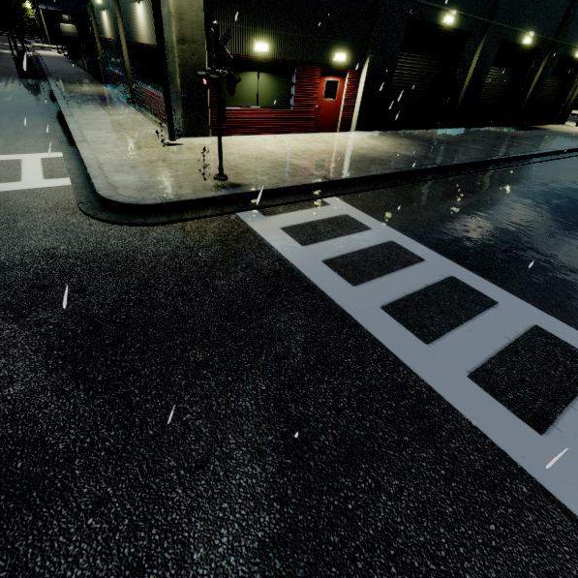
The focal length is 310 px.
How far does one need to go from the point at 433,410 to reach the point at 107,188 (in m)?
7.04

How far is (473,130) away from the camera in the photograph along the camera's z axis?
18.7m

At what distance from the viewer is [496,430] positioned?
319 cm

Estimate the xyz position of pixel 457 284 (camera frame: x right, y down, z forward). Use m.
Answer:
(2.88, -0.09, 5.31)

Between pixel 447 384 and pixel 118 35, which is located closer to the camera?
pixel 447 384

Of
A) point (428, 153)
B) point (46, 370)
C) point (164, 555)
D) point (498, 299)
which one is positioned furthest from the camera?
point (428, 153)

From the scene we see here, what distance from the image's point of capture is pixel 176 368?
134 inches

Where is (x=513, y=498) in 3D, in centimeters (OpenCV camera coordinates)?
(193, 179, 270)

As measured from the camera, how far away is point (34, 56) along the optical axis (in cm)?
3534

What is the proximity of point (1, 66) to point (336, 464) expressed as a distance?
3833 centimetres

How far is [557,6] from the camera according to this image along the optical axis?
17835mm

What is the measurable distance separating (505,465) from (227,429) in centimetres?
261

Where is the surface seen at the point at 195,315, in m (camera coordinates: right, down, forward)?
(-1.24, 0.34, 4.10)

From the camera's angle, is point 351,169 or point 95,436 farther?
point 351,169

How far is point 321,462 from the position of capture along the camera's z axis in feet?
9.11

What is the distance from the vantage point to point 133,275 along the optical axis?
15.2 ft

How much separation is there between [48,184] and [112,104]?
10206 millimetres

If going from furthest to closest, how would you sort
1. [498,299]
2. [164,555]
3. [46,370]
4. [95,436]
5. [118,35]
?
1. [118,35]
2. [498,299]
3. [46,370]
4. [95,436]
5. [164,555]

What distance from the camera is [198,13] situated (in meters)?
8.90

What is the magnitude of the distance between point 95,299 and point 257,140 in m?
9.10

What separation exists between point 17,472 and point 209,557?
168 centimetres

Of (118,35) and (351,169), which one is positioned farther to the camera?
(118,35)

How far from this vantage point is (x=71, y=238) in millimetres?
5292
